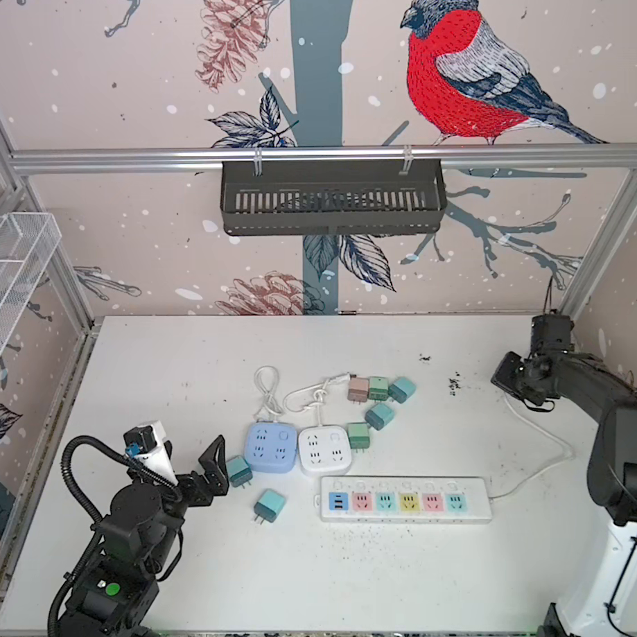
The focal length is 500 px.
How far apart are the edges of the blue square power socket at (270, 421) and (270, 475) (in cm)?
10.7
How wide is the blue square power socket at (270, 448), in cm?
10.3
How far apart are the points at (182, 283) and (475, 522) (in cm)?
81.9
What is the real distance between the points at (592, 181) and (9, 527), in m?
1.315
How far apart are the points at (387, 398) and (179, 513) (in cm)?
54.1
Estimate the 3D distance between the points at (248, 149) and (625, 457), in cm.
79.7
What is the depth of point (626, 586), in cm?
59.9
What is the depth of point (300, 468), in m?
0.964
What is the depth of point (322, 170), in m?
0.939
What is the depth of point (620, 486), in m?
0.549
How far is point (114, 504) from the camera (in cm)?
58.4
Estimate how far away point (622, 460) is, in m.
0.552
